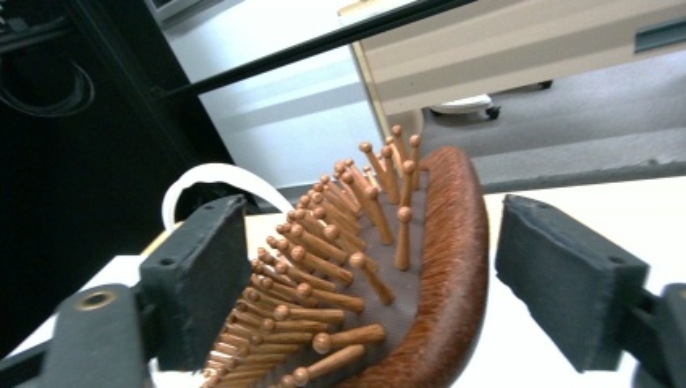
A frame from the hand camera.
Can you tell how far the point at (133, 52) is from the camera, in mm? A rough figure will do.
1236 millimeters.
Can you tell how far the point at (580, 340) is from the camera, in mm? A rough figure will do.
73 millimeters.
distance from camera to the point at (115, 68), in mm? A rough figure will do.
1209 millimeters.
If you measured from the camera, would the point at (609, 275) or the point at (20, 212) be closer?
The point at (609, 275).
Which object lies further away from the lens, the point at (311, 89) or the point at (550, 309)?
The point at (311, 89).
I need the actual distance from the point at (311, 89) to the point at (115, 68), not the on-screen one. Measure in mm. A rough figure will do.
685 millimeters.
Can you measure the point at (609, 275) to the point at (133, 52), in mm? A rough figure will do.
1502 millimeters.
